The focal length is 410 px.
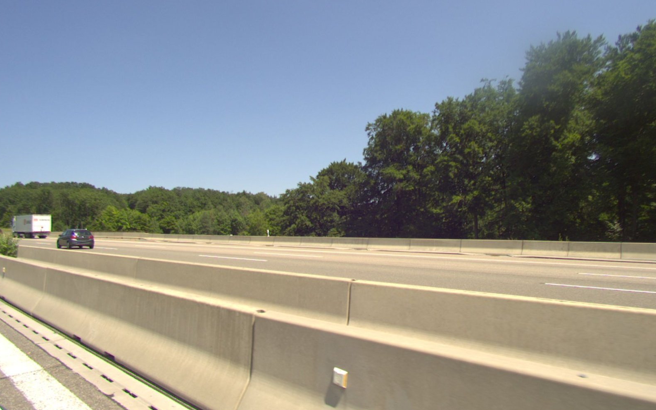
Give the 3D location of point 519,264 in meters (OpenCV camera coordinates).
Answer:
(7.69, 2.31, 16.25)

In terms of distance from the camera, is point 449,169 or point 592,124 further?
point 449,169

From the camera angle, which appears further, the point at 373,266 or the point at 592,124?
the point at 592,124

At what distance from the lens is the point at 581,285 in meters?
10.3

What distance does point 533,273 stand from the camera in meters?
13.1

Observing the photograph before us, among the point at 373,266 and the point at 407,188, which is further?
the point at 407,188

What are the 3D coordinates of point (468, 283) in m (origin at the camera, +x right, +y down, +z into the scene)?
(3.62, 1.97, 10.45)

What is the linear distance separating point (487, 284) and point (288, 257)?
11016mm

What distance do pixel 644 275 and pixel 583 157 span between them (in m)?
32.6

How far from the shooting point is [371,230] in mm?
65173

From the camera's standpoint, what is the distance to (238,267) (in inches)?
576

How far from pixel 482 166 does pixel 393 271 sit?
160 feet

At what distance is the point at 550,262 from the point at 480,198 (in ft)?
122

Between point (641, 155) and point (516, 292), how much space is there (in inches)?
1518

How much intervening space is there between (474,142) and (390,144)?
48.2 ft

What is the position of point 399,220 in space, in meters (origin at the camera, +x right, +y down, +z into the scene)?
(11.52, 2.38, 65.67)

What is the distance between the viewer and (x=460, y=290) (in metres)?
9.33

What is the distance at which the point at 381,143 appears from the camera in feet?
213

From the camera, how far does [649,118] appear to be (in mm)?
36875

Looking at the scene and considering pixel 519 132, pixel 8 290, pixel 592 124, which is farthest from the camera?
pixel 519 132

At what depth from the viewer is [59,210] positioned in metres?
70.2

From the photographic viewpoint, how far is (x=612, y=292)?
29.5 feet

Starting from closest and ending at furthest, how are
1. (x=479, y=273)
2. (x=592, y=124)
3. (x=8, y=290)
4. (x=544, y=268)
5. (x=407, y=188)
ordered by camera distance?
(x=8, y=290), (x=479, y=273), (x=544, y=268), (x=592, y=124), (x=407, y=188)
